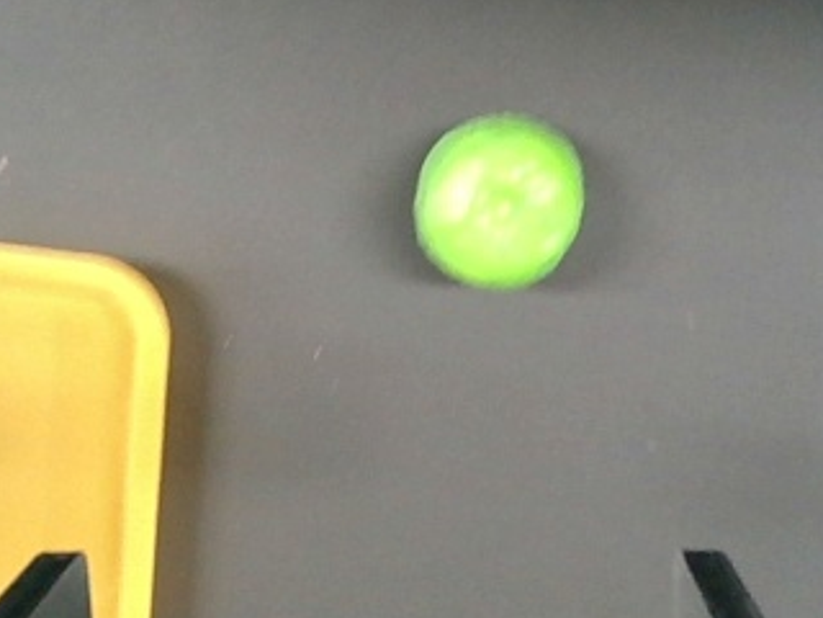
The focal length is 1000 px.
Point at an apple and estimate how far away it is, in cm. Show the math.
Pixel: (500, 202)
Edge pixels: (498, 114), (498, 289)
Apparent size = 289 - 114 = 175 px
Physical size ≈ 7.1 cm
Depth = focal length × physical size / apparent size = 1000 × 7.1 / 175 = 40.6 cm
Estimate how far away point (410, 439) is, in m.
0.477
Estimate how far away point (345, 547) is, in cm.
48.5
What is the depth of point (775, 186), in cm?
45.7
